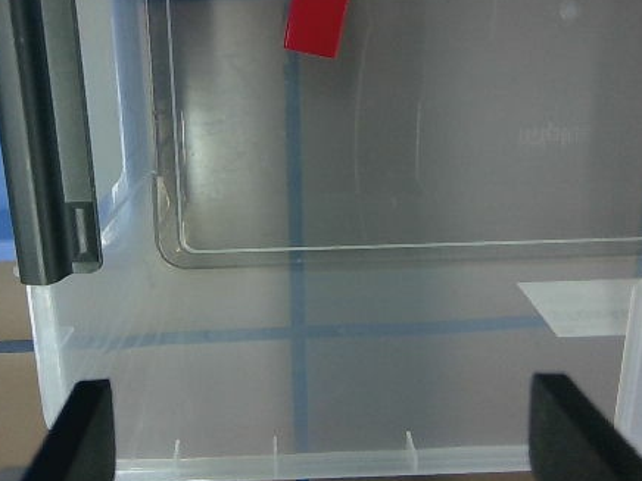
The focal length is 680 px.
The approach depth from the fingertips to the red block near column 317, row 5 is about 232 millimetres.
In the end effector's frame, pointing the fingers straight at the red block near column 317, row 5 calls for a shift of 15 millimetres right and 111 millimetres up.
